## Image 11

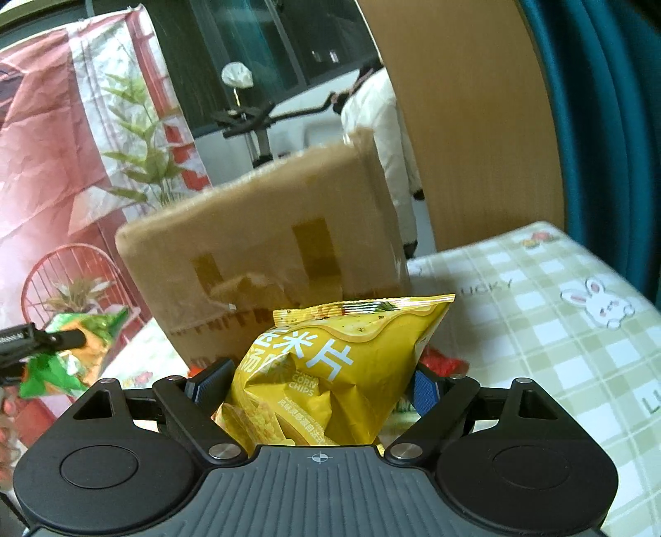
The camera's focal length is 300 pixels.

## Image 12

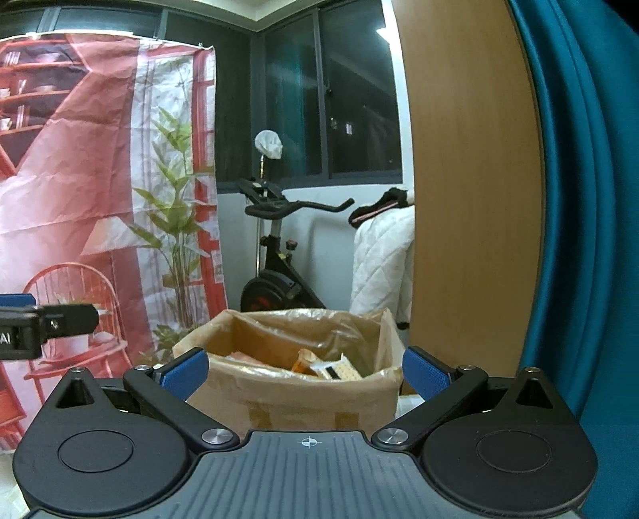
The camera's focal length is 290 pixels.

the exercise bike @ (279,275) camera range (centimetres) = 154
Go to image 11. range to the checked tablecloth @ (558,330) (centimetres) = 25
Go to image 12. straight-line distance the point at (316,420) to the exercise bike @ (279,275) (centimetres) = 122
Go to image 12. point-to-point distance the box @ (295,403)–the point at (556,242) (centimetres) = 60
